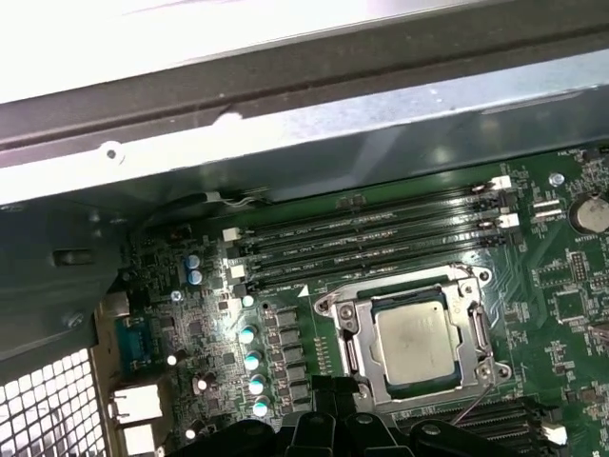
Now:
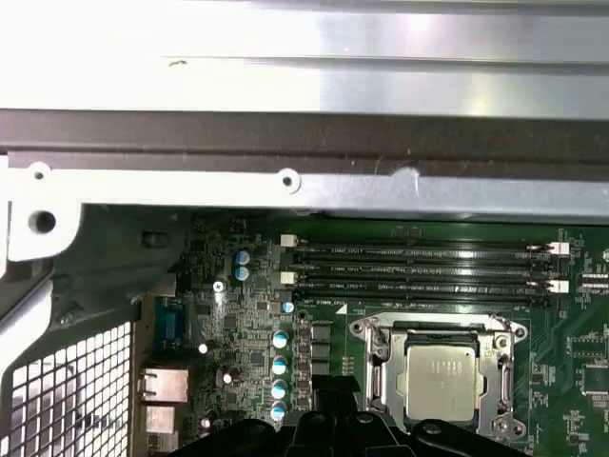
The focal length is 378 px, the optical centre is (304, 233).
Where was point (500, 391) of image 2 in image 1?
[477, 338]
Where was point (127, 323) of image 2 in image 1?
[83, 349]
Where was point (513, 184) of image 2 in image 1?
[337, 105]
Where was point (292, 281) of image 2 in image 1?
[243, 274]
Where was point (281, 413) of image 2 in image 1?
[263, 408]
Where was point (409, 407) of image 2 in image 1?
[389, 373]
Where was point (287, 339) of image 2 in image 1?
[255, 332]
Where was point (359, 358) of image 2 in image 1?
[330, 336]
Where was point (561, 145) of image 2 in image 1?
[375, 54]
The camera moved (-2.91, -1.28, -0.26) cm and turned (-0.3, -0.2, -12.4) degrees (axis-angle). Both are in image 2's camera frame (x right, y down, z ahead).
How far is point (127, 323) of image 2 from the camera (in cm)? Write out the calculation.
Match in image 1: (83, 349)
Lens distortion: small
With the camera's turn undone = (83, 349) rotated by (0.3, 0.2, 12.4) degrees = (66, 297)
Disparity in x = 66 - 127 = -61 px
Pixels from centre = 66 - 304 = -238 px
Depth = (focal length · move right - pixels from centre · move ahead) / disparity = (378 · (-2.91) - (-238) · (-0.26)) / (-61) = (-1099.98 - 61.88) / (-61) = -1161.86 / (-61) = 19.0 cm
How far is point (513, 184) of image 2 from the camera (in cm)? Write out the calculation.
Match in image 1: (337, 105)
Lens distortion: small
With the camera's turn undone = (337, 105) rotated by (0.3, 0.2, 12.4) degrees = (365, 113)
Disparity in x = 365 - 513 = -148 px
Pixels from centre = 365 - 304 = 61 px
Depth = (focal length · move right - pixels from centre · move ahead) / disparity = (378 · (-2.91) - 61 · (-0.26)) / (-148) = (-1099.98 - (-15.86)) / (-148) = -1084.12 / (-148) = 7.3 cm
